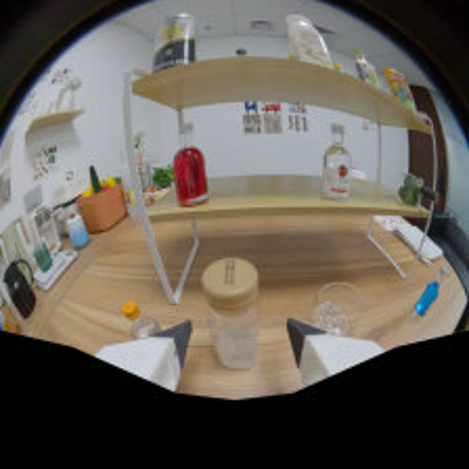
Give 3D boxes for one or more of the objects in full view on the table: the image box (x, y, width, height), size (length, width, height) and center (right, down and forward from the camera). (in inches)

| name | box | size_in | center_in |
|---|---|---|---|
| clear jar with tan lid | [201, 258, 59, 110] | [1.6, 1.4, 5.8] | [0.0, 3.7, 6.0] |

